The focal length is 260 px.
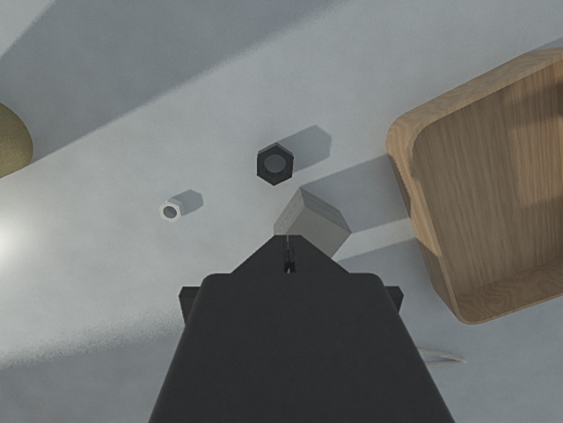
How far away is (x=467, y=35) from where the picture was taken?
168 millimetres

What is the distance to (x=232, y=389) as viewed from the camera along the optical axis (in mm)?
57

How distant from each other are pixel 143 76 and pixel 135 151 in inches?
2.04

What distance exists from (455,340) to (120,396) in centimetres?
38.5

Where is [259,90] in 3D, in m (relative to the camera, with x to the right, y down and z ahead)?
(-0.015, -0.082, 0.178)

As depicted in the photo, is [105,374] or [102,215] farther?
[105,374]

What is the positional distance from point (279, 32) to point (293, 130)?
0.199ft

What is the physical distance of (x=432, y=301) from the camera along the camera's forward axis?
0.847ft

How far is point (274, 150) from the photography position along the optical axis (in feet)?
0.595

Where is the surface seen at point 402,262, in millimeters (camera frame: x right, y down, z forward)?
(110, 46, 238)

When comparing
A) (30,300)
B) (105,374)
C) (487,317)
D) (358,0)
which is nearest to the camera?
(358,0)

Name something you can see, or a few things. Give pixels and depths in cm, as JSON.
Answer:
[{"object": "nut", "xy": [269, 174], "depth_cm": 19.2}, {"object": "tray", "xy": [488, 187], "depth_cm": 20.7}, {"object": "cube", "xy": [313, 222], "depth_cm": 17.6}]

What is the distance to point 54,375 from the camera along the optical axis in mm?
290

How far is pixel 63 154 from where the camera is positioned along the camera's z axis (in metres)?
0.193

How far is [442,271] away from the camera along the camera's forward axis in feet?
0.658

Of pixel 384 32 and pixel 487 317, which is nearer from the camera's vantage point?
pixel 384 32

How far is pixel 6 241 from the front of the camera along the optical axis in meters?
0.221

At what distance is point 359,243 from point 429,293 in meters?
0.095
